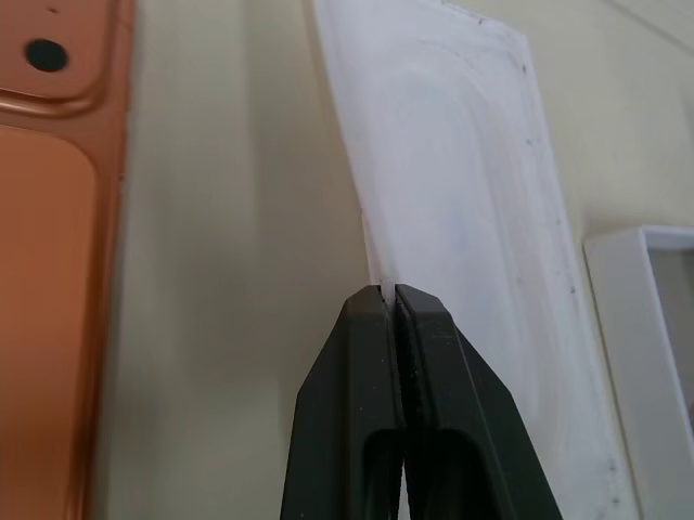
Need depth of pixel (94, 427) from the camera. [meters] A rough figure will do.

Approx. 0.08m.

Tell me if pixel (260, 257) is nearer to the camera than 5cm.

No.

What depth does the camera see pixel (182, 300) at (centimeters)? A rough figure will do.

Approx. 10cm.

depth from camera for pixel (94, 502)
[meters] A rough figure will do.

Approx. 0.08m.

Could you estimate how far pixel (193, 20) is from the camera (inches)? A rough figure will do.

Approx. 5in.

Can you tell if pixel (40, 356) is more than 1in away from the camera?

Yes.

